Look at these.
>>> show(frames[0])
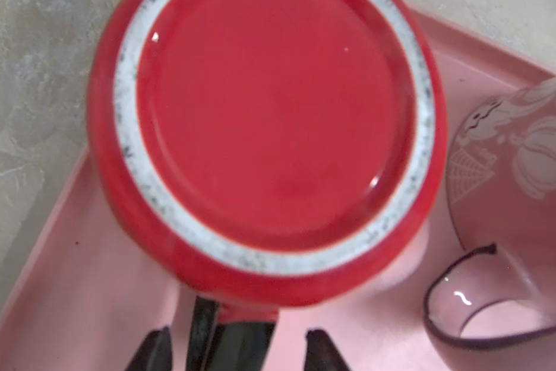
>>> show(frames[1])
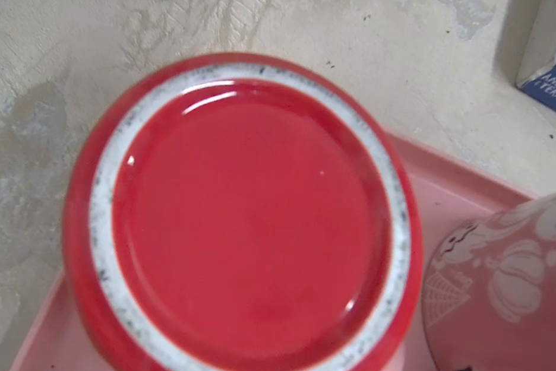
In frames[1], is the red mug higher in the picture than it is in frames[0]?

no

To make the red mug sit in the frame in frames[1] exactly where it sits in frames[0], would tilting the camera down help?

yes

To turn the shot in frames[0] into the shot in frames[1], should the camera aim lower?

no

